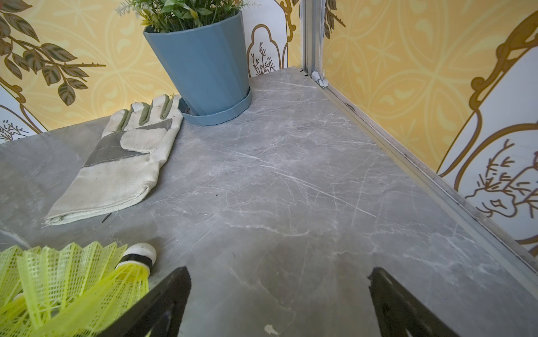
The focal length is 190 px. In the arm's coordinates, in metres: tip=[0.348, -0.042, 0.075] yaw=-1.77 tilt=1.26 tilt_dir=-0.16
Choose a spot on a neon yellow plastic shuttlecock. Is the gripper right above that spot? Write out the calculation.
Neon yellow plastic shuttlecock: at (103, 303)
Where the gripper would land: (286, 311)
Gap right in the image: about -0.116 m
Gap up in the image: about -0.003 m
Image right, in the arm's axes = (cos(yaw), sin(yaw)) = (cos(-1.77), sin(-1.77)) = (-0.198, -0.980)
Image up, in the arm's axes = (-sin(yaw), cos(yaw)) = (0.980, -0.198)
Move = gap right * image right + gap up * image up = -0.116 * (-0.198, -0.980) + (-0.003) * (0.980, -0.198) = (0.020, 0.114) m
Goal = tip + move = (0.348, -0.042) + (0.020, 0.114) = (0.368, 0.072) m
Length of the move = sqrt(0.020^2 + 0.114^2) = 0.116 m
Lined up (within 0.02 m)? 0.116 >= 0.02, so no
